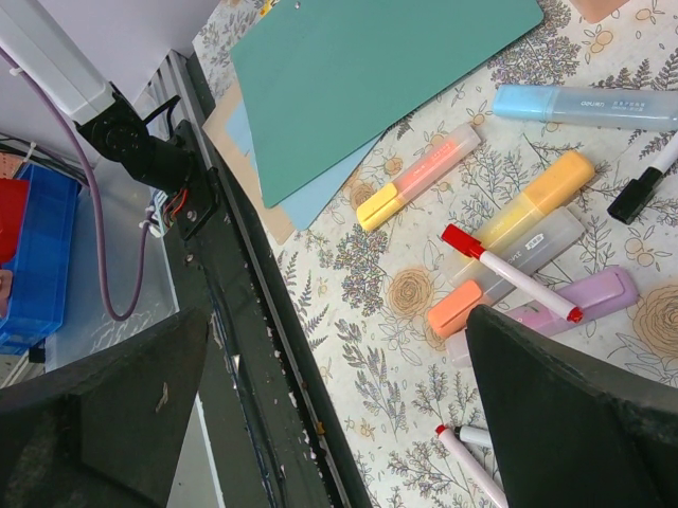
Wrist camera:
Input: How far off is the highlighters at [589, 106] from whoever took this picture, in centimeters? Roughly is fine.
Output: 29
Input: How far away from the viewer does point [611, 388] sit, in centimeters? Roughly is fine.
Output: 8
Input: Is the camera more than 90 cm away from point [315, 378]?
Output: no
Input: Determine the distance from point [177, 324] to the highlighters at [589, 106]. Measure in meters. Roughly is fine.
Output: 0.29
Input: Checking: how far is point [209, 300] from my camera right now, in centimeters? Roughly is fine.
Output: 52
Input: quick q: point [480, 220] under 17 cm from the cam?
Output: no
